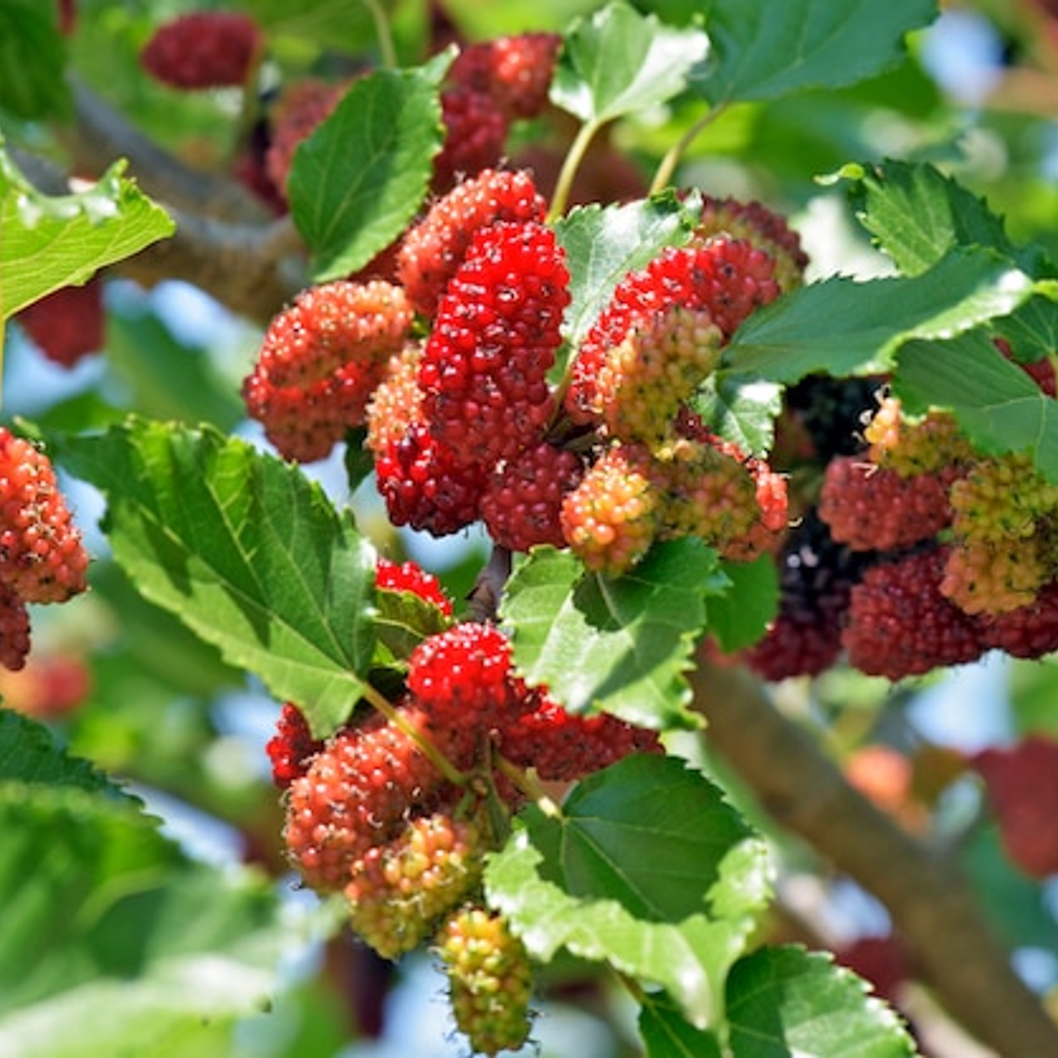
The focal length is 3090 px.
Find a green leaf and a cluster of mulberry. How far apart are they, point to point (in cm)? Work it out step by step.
Green leaf: at (56, 904), depth ≈ 24.6 cm
Cluster of mulberry: at (507, 401), depth ≈ 30.4 cm
Offset across the image ≈ 5.5 cm
Depth offset = 30.4 − 24.6 = 5.8 cm
Straight-line distance = √(offset across the image² + depth offset²) = √(5.5² + 5.8²) = 8.0 cm
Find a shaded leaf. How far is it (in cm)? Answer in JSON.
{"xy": [877, 317], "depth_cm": 29.7}
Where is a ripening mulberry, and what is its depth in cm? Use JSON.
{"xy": [497, 345], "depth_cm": 30.2}
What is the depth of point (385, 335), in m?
0.33
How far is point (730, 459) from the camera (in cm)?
29.9
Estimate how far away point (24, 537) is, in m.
0.30
